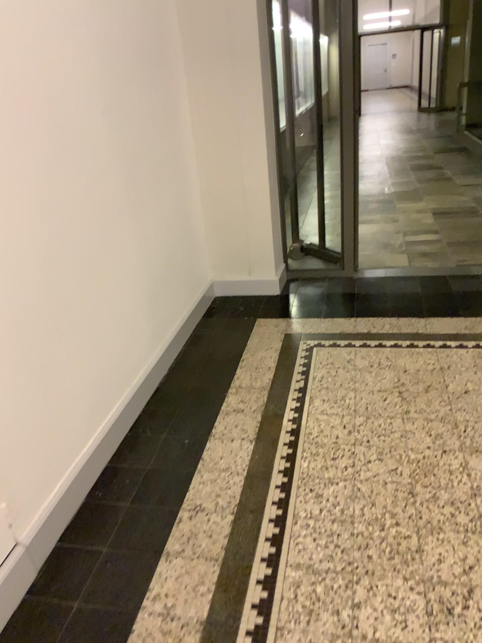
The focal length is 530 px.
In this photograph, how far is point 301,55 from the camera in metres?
4.11

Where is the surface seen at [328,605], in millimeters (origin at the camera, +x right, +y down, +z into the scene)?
(251, 819, 1497)

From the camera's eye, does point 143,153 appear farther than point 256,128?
No

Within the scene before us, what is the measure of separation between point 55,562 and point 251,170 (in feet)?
8.06

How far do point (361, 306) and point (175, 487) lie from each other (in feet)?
6.21

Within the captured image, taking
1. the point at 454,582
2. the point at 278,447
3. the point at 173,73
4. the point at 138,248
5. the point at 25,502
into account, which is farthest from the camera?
the point at 173,73

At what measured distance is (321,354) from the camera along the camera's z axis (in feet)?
9.32

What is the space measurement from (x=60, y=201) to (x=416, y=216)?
12.6 feet

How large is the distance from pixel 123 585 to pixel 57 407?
0.62m

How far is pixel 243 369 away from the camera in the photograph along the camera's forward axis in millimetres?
2760

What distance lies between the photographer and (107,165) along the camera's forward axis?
2.24m

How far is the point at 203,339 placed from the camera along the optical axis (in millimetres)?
3125

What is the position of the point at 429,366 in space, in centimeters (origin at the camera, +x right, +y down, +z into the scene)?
(94, 26, 263)

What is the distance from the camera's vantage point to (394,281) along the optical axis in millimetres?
3676

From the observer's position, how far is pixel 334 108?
136 inches

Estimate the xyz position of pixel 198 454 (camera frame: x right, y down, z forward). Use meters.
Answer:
(-0.17, 0.57, 2.15)

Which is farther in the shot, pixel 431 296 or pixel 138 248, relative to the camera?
pixel 431 296

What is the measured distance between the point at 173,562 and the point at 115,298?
3.65 ft

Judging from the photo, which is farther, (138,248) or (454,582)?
(138,248)

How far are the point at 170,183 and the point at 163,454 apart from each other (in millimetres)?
1565

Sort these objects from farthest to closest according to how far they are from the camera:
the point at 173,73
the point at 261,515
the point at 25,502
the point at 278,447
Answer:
the point at 173,73 → the point at 278,447 → the point at 261,515 → the point at 25,502

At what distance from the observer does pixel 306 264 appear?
12.6ft

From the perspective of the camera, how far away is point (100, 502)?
1958 mm
